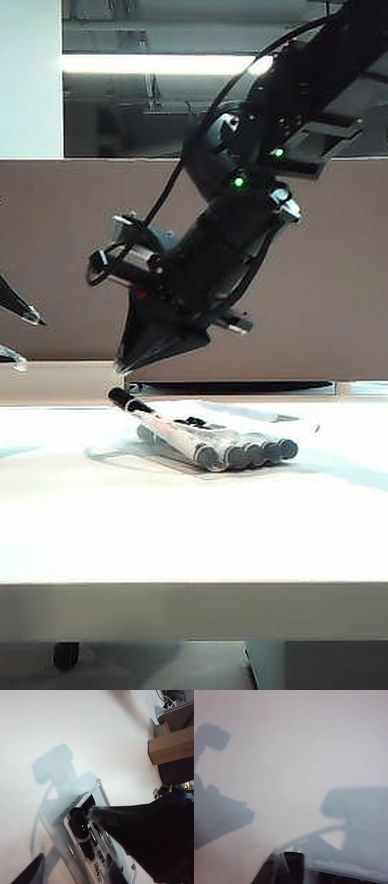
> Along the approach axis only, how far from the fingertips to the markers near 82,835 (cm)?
About 7.6 cm
